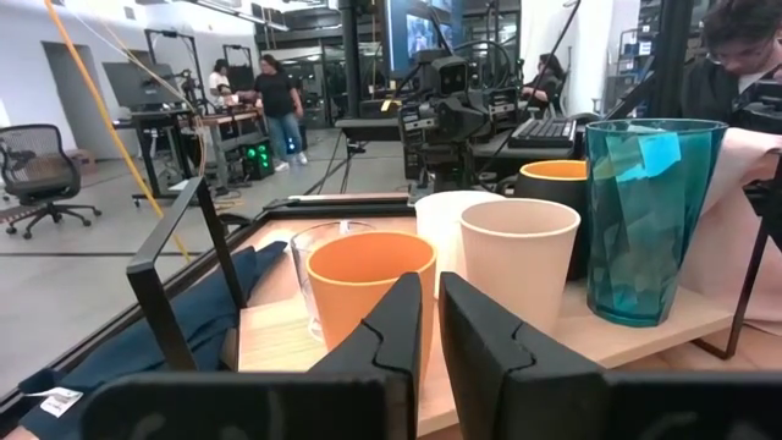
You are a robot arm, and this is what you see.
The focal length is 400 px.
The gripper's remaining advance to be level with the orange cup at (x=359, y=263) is 14.8 cm.
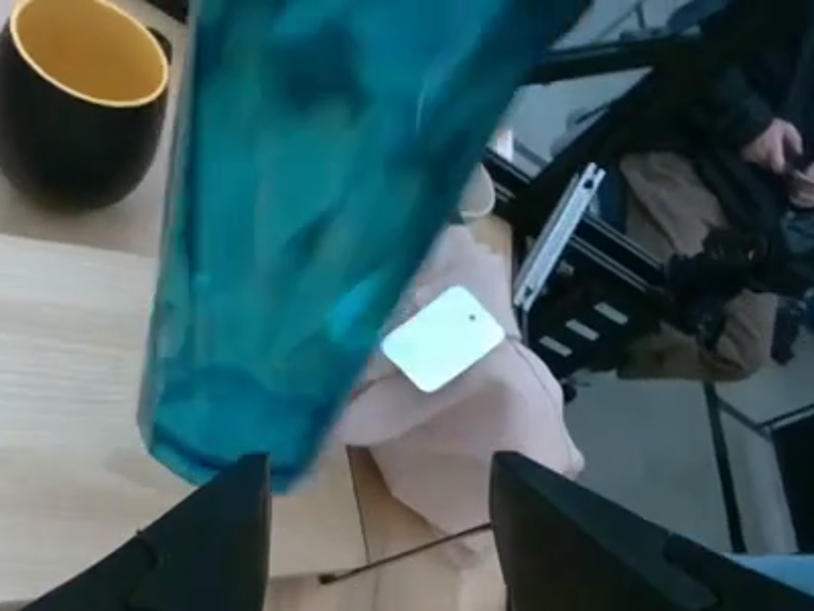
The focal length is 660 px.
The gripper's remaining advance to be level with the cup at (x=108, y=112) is 29.0 cm.
